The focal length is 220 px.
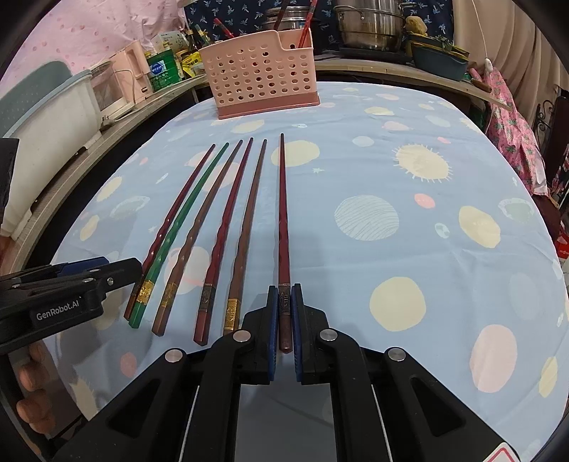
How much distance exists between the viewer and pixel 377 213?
0.515 ft

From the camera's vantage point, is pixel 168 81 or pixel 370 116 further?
pixel 168 81

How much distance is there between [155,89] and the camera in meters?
0.592

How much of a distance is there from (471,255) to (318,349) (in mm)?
137

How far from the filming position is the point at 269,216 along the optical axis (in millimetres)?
172

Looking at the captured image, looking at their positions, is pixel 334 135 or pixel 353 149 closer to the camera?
pixel 353 149

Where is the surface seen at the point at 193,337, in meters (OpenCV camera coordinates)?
(-0.057, 0.061, 0.118)

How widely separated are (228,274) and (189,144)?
0.843 feet

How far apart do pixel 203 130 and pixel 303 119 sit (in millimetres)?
172

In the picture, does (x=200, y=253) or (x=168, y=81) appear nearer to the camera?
(x=200, y=253)

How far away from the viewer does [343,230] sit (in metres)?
0.152

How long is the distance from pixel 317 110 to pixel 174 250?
285 millimetres

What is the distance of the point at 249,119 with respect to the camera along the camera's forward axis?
31.3 centimetres

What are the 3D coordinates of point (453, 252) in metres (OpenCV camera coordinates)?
(0.119, 0.010, 0.124)

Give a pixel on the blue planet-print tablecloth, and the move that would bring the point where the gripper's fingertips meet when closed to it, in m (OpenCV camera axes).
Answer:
(408,248), offset (0.082, -0.030, 0.004)

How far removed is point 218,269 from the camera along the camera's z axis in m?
0.148

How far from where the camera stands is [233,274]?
14.2 centimetres

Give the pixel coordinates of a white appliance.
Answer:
(53, 106)

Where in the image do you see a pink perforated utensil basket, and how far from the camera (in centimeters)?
(261,85), 30.0 centimeters

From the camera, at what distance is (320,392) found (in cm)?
9.2
